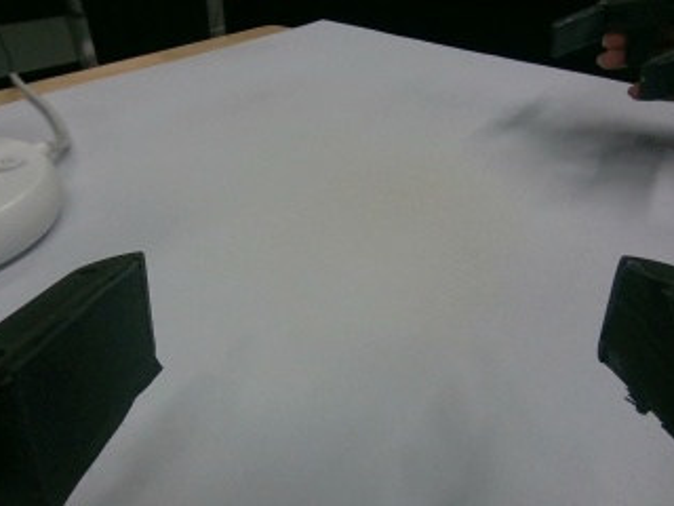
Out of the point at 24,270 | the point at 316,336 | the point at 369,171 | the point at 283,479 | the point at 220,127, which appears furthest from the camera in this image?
the point at 220,127

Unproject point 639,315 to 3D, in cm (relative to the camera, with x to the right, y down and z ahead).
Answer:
(5.2, 1.1, 7.9)

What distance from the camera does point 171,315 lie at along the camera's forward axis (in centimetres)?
20.7

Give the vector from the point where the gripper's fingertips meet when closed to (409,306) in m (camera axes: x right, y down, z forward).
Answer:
(0.026, 0.018, 0.107)

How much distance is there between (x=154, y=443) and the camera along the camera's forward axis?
15.9 cm

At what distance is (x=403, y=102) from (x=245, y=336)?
31.3 cm

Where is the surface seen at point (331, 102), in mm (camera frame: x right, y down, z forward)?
(-5, -140, 425)

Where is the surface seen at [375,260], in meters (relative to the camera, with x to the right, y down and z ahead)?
(0.021, 0.004, 0.246)

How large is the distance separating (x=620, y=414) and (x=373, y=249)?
5.30 inches

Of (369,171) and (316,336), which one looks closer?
(316,336)

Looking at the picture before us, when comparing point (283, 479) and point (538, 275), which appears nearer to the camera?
point (283, 479)

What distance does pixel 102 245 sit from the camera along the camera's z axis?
0.242 meters

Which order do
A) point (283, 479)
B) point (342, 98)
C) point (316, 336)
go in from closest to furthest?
1. point (283, 479)
2. point (316, 336)
3. point (342, 98)

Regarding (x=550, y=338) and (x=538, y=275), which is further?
(x=538, y=275)

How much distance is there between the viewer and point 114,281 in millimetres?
77

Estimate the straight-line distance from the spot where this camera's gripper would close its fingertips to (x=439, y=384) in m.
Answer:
0.092

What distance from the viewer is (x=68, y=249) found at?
0.238 m

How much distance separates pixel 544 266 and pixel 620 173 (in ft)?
0.483

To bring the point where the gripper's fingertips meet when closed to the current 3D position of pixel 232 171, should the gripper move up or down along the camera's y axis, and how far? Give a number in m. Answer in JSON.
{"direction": "up", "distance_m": 0.063}

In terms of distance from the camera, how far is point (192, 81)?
0.447 m

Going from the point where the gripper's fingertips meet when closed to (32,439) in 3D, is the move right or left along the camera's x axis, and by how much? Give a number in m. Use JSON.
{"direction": "left", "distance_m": 0.048}

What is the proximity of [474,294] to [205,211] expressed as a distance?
16.0cm

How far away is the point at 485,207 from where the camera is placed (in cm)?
29.5

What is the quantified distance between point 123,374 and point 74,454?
0.049 ft

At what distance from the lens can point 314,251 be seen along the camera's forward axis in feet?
0.816

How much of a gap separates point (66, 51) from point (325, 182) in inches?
60.09

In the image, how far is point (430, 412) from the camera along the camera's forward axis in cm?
17.6
